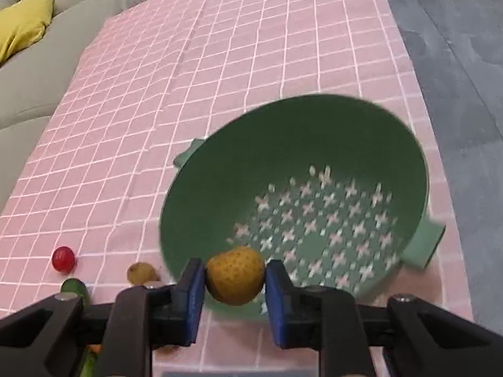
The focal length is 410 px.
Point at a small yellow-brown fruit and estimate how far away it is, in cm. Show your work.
Pixel: (234, 275)
Edge pixels: (235, 248), (235, 305)
Size in pixels = 305 − 248 = 57 px
Physical size ≈ 2.0 cm
Distance from the camera = focal length × physical size ÷ size in pixels = 410 × 2.0 ÷ 57 = 14.4 cm
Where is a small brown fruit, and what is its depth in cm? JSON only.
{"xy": [140, 272], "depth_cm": 36.6}
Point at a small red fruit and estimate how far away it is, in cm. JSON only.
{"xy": [63, 259], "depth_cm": 42.7}
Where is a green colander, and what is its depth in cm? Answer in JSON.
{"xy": [297, 154], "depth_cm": 37.4}
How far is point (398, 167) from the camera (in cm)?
29.7
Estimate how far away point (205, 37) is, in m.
0.688
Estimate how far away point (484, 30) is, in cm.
102.9
